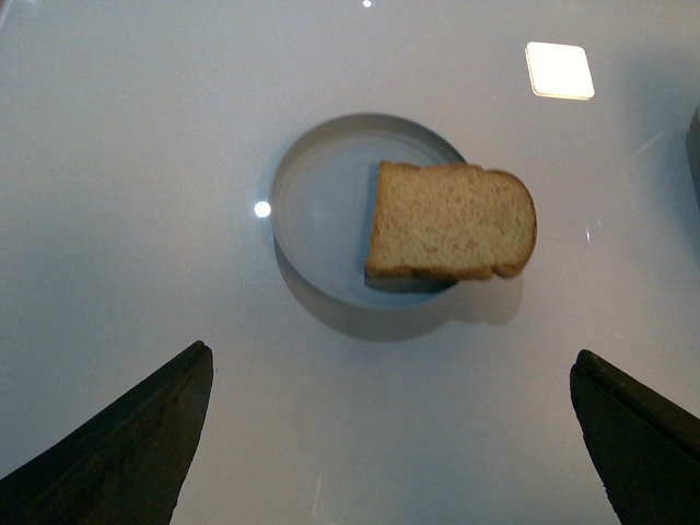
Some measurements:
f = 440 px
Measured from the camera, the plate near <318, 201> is forty centimetres away.
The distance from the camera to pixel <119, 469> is seven centimetres.
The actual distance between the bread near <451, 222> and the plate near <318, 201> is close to twelve centimetres.
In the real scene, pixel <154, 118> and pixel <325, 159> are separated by seventeen centimetres, point to point.
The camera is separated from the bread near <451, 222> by thirty-seven centimetres.
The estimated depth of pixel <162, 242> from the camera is thirty-eight centimetres.
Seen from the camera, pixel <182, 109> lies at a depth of forty-three centimetres.
